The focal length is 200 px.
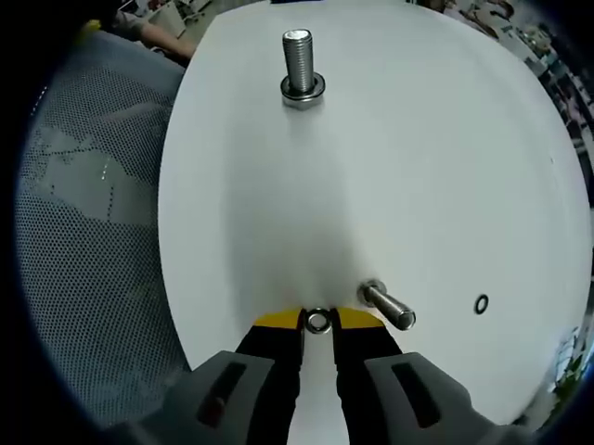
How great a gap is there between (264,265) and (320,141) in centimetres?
10.1

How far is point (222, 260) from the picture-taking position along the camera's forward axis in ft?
0.433

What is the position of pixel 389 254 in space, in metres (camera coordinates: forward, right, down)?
(0.128, 0.054, 0.023)

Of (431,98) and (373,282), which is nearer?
(373,282)

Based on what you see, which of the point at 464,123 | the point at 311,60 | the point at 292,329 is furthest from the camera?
the point at 464,123

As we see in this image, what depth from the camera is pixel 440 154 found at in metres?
0.138

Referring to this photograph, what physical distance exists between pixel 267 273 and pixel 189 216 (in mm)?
80

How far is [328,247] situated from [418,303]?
0.082 meters

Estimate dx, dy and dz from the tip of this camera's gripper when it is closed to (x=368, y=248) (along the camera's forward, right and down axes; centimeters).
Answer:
(0.2, 2.8, -3.7)

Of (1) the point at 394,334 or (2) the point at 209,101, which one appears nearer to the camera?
(1) the point at 394,334

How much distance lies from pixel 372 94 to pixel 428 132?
6.2 cm

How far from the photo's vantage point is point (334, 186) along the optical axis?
0.136 meters

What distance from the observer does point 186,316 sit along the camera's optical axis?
0.126m

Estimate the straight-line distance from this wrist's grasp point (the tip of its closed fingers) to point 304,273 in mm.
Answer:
26

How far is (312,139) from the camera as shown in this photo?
0.467ft

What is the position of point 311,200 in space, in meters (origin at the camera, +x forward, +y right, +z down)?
(0.136, 0.000, -0.015)

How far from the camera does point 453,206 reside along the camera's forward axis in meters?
0.131

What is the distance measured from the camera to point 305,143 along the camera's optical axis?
14.2 cm

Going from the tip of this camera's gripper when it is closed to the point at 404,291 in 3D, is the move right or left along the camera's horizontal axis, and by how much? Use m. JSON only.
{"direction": "right", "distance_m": 0.056}

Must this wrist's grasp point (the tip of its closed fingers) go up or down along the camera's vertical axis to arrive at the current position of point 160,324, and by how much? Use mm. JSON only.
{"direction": "down", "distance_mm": 45}

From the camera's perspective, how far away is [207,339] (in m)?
0.123

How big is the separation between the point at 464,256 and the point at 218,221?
0.200 m

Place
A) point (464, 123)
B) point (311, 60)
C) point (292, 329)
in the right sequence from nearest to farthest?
point (292, 329) → point (311, 60) → point (464, 123)

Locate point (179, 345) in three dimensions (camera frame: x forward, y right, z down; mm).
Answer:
(130, -129, 121)

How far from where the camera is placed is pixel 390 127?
14.2cm

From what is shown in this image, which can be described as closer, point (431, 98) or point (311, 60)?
point (311, 60)
